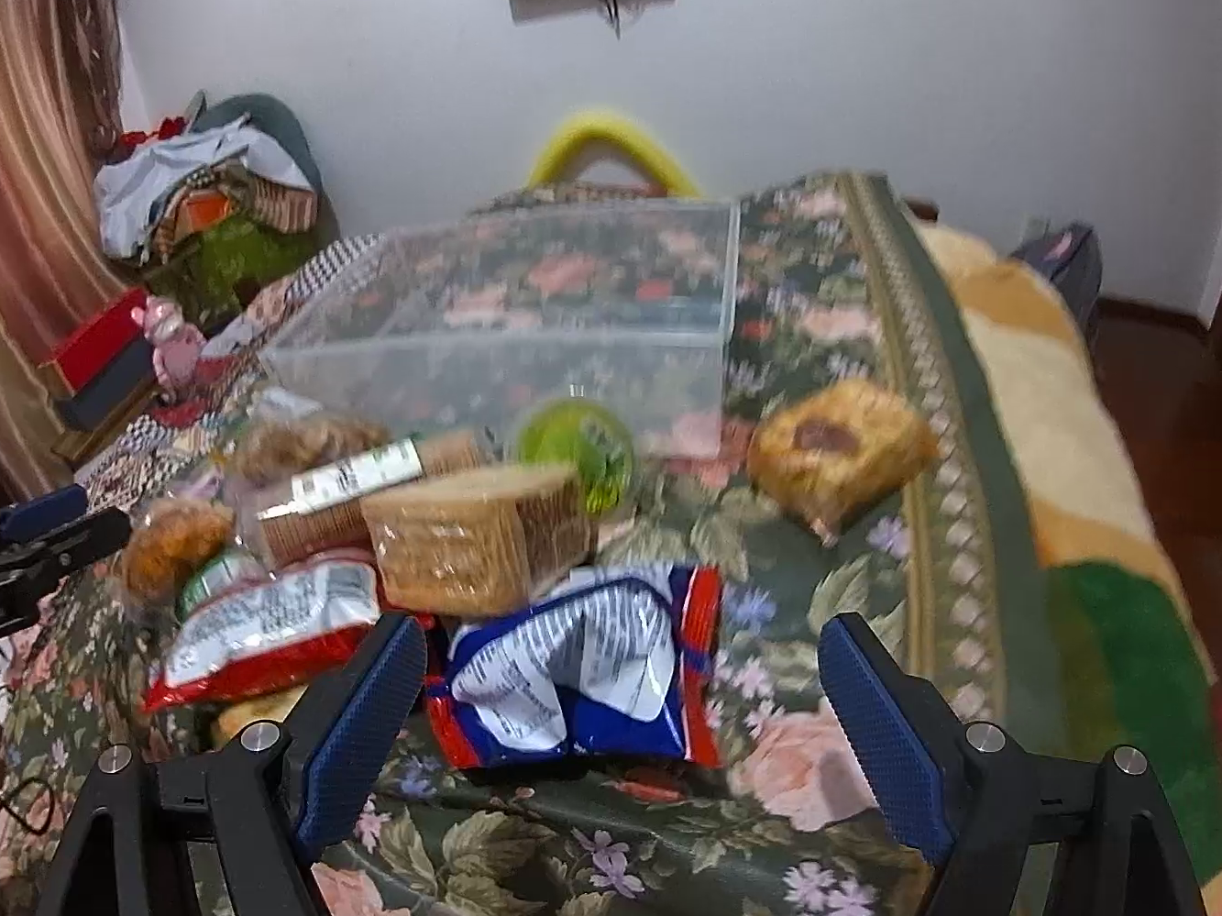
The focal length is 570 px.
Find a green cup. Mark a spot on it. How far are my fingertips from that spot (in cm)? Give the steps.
Where the fingertips would meet: pixel (624, 631), depth ≈ 12.9 cm
Green cup: pixel (575, 441), depth ≈ 22.6 cm
Ahead = object depth - fingertip depth = 22.6 - 12.9 = 9.7 cm
Right of the fingertips ≈ -1.9 cm
Down from the fingertips ≈ -5.0 cm
Total distance = sqrt(ahead^2 + right^2 + down^2) = sqrt(9.7^2 + (-1.9)^2 + (-5.0)^2) = 11.1 cm
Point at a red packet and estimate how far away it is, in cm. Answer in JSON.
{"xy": [268, 629], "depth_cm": 15.4}
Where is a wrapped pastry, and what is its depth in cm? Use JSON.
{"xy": [838, 446], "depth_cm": 21.4}
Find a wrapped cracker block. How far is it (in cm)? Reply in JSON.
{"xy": [469, 537], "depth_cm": 16.1}
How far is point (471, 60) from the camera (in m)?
1.173
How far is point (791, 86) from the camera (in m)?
1.120
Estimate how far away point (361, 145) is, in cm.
136.5
